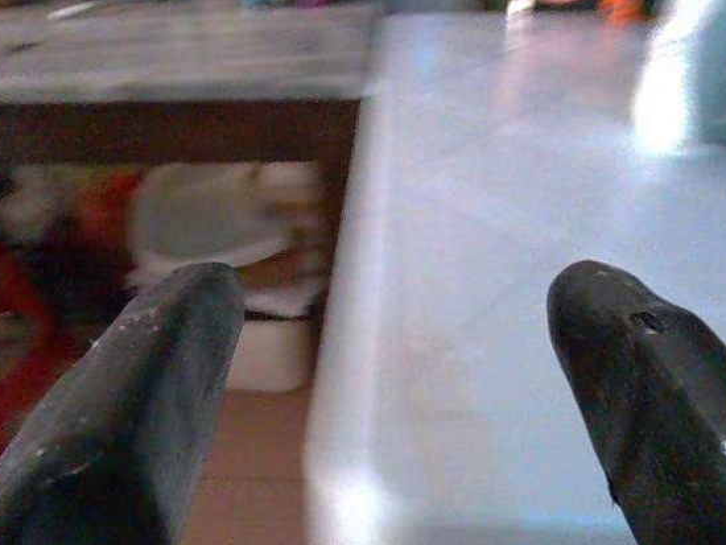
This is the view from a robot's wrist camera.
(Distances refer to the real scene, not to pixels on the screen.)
dist the spot at 574,169 to the spot at 474,351?
17.5 centimeters

In this image, is the spot at 574,169 over 15 centimeters away from the camera? True or false?
true

Which is more close to camera, the spot at 636,337 or the spot at 364,226?
the spot at 636,337

Check whether the distance from the camera to the spot at 474,351 is below 30 centimeters. True or false?
true

Now determine: the spot at 578,129 or the spot at 598,180, which is farther from the camera?
the spot at 578,129

What distance separates the spot at 198,437 from the camera?
8.0 centimeters

Estimate the real-world distance between the spot at 364,226 and the spot at 198,437.
19.6 centimeters

